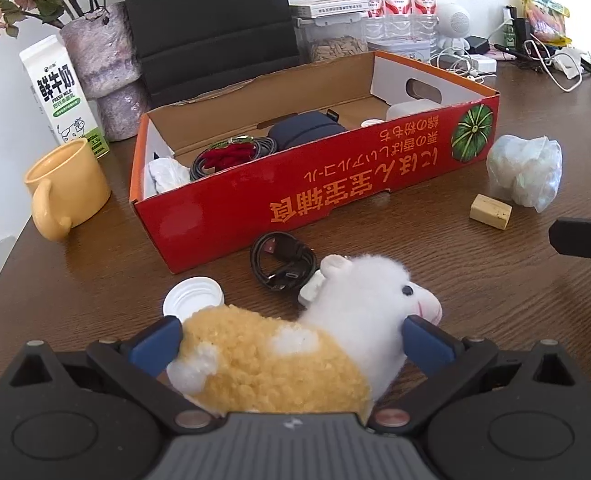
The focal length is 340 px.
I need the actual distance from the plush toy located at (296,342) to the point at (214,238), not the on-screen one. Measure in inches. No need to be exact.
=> 6 in
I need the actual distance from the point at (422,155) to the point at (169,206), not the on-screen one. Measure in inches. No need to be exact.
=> 8 in
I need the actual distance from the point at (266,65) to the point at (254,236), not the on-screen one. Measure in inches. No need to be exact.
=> 15 in
